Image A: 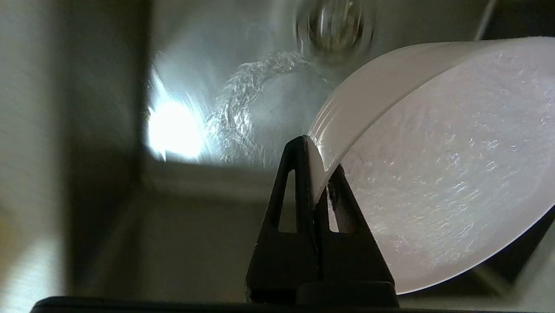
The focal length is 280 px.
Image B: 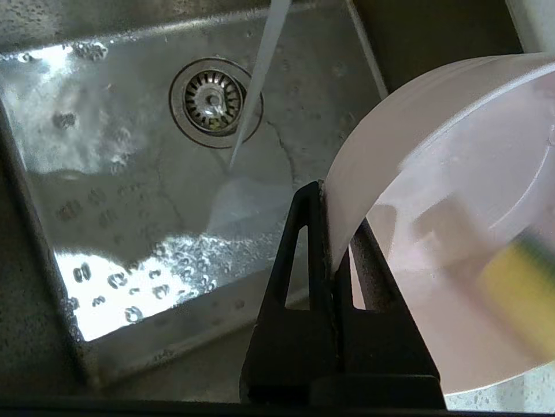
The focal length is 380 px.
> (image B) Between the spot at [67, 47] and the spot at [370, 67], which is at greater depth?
the spot at [370, 67]
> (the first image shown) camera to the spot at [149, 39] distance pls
35.5 centimetres
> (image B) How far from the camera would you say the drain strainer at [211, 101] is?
48.6 centimetres
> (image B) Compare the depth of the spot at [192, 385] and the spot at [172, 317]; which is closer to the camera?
the spot at [192, 385]
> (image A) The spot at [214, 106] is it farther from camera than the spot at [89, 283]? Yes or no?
yes
